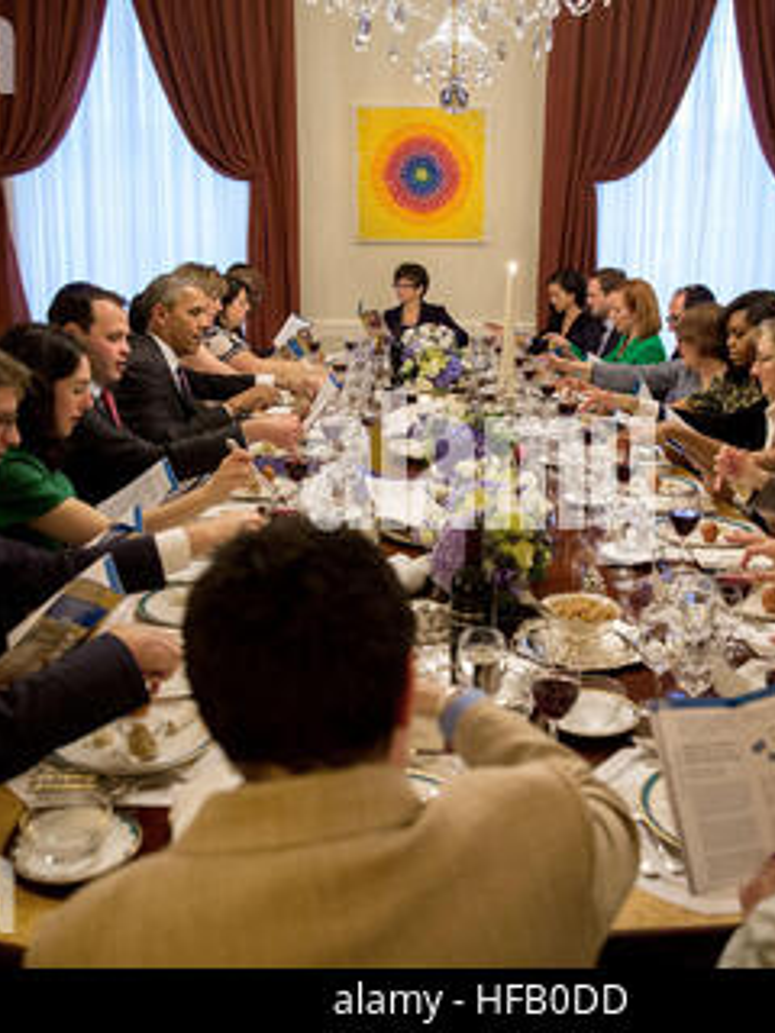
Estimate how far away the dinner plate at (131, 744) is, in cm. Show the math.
Edges: (63, 765), (192, 702)
True size ≈ 20.9 cm
Size in the image = √((192 − 63)² + (765 − 702)²) = 144 px
Focal length ≈ 1000 px
Depth = focal length × true size / size in the image = 1000 × 20.9 / 144 = 145.1 cm
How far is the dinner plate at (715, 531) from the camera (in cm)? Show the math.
Edges: (660, 531), (758, 531)
True size ≈ 25.8 cm
Size in the image = 758 − 660 = 98 px
Depth = focal length × true size / size in the image = 1000 × 25.8 / 98 = 263.3 cm
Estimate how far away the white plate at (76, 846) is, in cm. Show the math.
Edges: (10, 858), (141, 833)
True size ≈ 16.1 cm
Size in the image = √((141 − 10)² + (858 − 833)²) = 133 px
Depth = focal length × true size / size in the image = 1000 × 16.1 / 133 = 121.1 cm
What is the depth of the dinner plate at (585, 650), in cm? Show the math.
Edges: (514, 646), (639, 649)
True size ≈ 22.9 cm
Size in the image = √((639 − 514)² + (649 − 646)²) = 125 px
Depth = focal length × true size / size in the image = 1000 × 22.9 / 125 = 183.2 cm
